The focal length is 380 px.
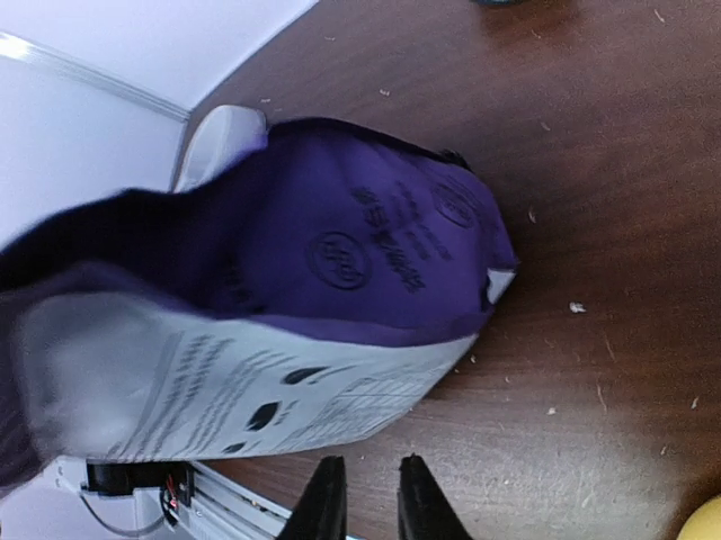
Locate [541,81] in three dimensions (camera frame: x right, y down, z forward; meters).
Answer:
(0.133, -0.141, 0.246)

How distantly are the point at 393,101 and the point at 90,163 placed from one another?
2.294ft

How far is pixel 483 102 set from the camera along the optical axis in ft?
0.911

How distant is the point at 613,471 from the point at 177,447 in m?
0.221

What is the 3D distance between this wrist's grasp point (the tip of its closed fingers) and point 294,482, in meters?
0.290

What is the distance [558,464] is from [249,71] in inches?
27.91

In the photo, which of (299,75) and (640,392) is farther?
(299,75)

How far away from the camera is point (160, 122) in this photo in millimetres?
802

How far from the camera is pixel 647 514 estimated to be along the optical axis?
5.68 inches

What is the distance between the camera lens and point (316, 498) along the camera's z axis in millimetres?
69

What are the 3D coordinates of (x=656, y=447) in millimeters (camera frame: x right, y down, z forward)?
(162, 101, 154)

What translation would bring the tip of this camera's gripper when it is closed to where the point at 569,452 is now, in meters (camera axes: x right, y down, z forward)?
(0.119, 0.056, 0.095)

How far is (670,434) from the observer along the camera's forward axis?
0.493 feet

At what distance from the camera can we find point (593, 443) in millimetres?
179

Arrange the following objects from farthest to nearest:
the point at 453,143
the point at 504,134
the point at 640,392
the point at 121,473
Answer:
the point at 121,473, the point at 453,143, the point at 504,134, the point at 640,392

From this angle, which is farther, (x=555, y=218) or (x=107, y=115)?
(x=107, y=115)

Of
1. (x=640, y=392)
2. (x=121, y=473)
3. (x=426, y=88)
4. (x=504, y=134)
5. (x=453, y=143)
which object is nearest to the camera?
(x=640, y=392)

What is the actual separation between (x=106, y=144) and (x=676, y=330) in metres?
0.969

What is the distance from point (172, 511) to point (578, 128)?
2.391ft

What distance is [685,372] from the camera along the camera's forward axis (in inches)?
6.04

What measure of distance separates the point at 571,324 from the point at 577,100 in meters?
0.156

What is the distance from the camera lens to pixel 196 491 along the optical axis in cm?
44.5

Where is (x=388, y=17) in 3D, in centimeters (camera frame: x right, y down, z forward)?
(2.6, -29.4, 38.4)

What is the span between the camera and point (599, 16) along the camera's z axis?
217mm

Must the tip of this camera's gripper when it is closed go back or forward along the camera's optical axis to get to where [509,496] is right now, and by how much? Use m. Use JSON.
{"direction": "forward", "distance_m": 0.110}

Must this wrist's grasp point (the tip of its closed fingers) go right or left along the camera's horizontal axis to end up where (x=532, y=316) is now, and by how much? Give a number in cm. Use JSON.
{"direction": "right", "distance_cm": 10.2}

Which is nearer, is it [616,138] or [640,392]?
[640,392]
